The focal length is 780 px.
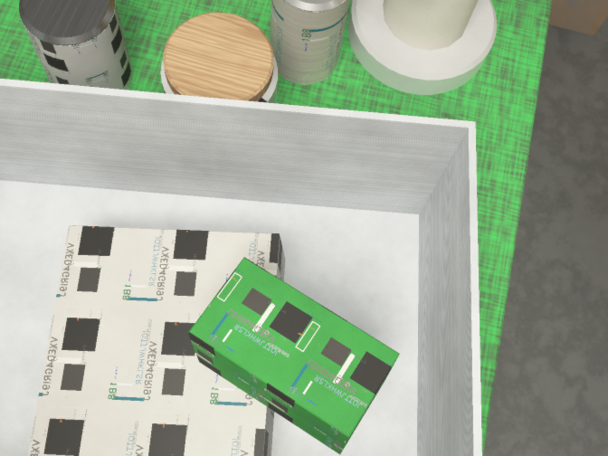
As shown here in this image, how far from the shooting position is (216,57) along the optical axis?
0.57 metres

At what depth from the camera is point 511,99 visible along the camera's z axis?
0.74 m

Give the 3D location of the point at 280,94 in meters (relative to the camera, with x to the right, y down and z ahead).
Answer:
(-0.021, -0.125, 0.726)

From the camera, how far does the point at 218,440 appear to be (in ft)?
1.77

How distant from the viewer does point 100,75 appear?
0.66 m

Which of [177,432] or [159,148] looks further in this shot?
[159,148]

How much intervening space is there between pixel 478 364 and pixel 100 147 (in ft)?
1.07

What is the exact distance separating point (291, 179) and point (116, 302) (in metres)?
0.17

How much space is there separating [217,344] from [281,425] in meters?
0.17

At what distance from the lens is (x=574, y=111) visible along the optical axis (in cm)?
162.5

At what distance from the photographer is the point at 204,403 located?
0.55m

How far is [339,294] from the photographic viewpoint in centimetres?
66.0

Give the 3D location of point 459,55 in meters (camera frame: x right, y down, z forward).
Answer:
(0.143, -0.159, 0.714)

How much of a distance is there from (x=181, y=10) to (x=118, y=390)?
14.93 inches

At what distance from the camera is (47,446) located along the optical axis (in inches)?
21.41

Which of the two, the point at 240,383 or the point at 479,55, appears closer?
the point at 240,383
